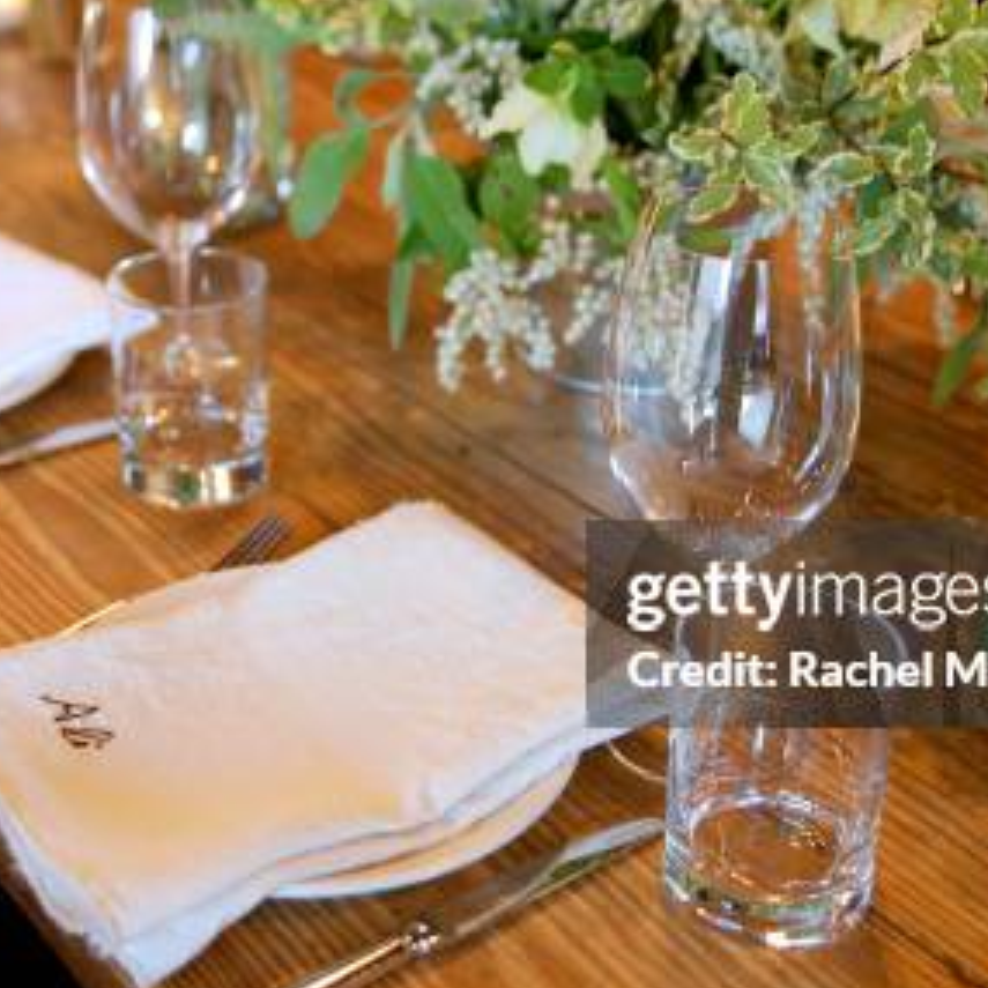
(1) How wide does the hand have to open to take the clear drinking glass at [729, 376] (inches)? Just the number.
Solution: 3.3
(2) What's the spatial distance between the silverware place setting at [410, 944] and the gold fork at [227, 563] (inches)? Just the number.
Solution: 9.3
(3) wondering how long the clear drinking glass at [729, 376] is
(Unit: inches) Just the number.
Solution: 7.8
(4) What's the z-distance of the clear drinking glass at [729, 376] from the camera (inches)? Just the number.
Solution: 40.8
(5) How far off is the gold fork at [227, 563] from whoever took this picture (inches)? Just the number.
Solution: 45.8
